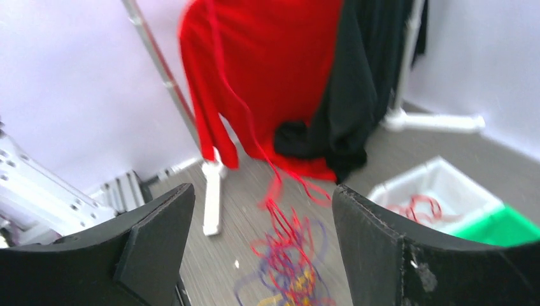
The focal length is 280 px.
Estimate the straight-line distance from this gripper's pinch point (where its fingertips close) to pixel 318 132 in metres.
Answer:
0.35

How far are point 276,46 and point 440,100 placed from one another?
472 millimetres

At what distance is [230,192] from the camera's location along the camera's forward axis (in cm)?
63.9

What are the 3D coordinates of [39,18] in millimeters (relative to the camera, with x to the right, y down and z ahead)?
(-414, -251, 497)

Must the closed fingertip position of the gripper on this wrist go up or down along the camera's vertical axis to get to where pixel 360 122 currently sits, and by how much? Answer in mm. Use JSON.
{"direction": "up", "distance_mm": 64}

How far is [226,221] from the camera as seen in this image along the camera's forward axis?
22.91 inches

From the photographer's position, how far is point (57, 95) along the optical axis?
1.887 feet

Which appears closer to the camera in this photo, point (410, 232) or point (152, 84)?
point (410, 232)

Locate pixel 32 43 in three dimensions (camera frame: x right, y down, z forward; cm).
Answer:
(-43.8, -21.1, 51.1)

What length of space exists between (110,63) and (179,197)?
0.60 m

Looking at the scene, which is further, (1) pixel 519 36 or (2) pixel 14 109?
(2) pixel 14 109

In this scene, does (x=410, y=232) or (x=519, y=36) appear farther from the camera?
(x=519, y=36)

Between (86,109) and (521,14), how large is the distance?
881 mm

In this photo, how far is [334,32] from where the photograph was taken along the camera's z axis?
0.52 metres

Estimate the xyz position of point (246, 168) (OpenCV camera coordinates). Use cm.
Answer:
(-5.1, 3.0, 68.5)

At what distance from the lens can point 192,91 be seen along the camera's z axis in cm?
44.3

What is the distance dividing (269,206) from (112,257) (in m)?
0.53

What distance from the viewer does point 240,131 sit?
1.955ft

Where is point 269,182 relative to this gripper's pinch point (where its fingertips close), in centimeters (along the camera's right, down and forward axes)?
(1.0, 4.1, 49.0)

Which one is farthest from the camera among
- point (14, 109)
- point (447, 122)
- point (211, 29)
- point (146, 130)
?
point (146, 130)

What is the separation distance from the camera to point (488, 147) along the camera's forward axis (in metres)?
0.59

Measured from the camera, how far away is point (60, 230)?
0.38m

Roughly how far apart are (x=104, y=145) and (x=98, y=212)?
1.091 feet

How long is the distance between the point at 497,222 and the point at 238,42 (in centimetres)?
48.9

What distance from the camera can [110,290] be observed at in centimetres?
7.1

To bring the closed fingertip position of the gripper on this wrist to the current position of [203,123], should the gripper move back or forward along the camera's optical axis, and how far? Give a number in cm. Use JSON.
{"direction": "forward", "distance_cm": 32.8}

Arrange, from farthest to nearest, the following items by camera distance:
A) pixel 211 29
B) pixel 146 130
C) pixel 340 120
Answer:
pixel 146 130 → pixel 211 29 → pixel 340 120
